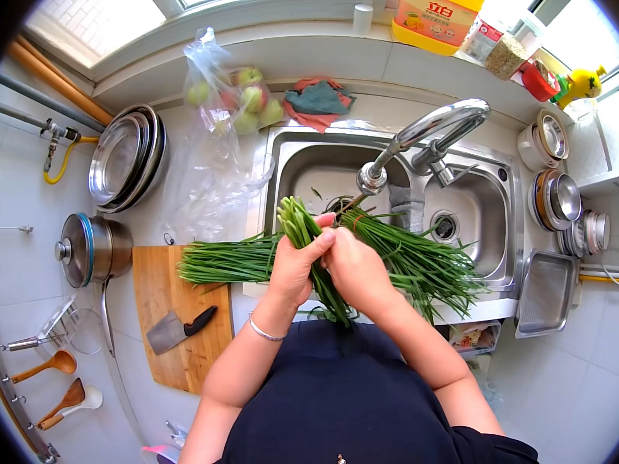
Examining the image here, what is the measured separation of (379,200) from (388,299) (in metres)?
0.449

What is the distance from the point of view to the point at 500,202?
576 mm

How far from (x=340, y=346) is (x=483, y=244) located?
1.944 feet

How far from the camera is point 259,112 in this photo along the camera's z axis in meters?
0.478

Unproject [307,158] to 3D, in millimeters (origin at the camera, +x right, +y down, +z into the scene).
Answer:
(-8, -217, 678)

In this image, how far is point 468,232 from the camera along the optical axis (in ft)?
2.098

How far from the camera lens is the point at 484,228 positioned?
0.614 metres

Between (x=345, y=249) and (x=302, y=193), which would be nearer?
(x=345, y=249)

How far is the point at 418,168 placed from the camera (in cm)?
51.7

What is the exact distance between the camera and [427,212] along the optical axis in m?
0.667

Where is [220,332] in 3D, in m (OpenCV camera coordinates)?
(-0.218, 0.243, 0.515)

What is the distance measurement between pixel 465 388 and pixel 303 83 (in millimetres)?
689

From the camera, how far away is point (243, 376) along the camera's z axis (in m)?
0.271

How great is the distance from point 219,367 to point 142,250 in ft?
1.467

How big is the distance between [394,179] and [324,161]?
21.6 centimetres

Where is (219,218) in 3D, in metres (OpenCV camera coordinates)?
(-0.205, -0.032, 0.514)

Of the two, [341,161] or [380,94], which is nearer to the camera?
[380,94]

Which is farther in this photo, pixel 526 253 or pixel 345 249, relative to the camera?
pixel 526 253

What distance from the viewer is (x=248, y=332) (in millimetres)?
293

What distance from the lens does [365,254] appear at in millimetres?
305

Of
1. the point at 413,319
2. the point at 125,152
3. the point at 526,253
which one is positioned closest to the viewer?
the point at 413,319

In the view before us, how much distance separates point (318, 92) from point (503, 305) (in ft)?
2.426

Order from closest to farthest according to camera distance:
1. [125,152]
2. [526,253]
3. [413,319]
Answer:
[413,319]
[526,253]
[125,152]
